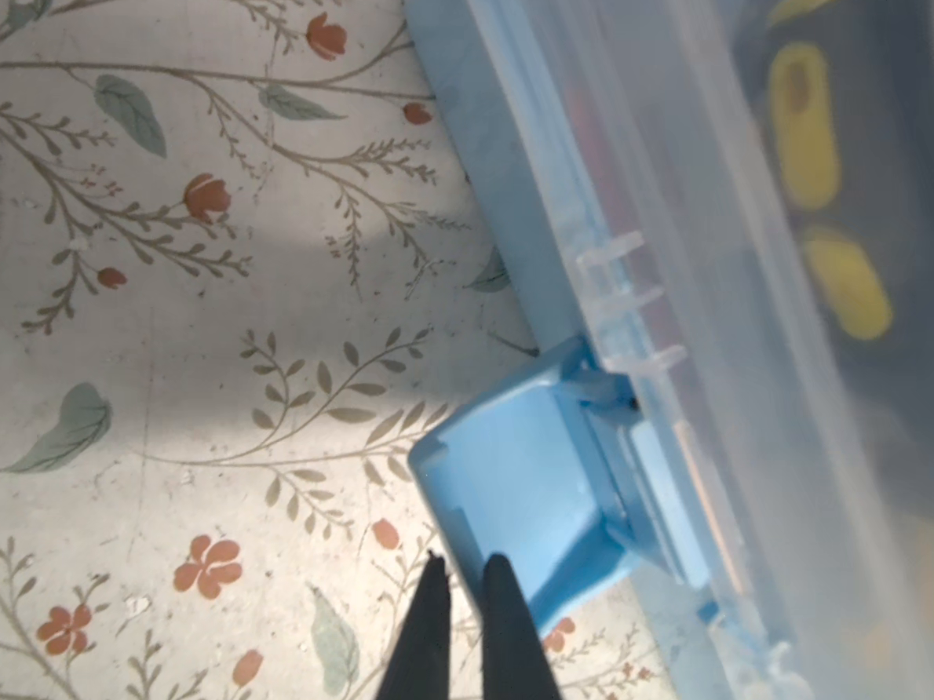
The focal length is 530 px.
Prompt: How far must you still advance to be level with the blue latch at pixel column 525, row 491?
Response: 2.1 cm along the approach axis.

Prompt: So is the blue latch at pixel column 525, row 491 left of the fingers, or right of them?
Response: Easy: right.

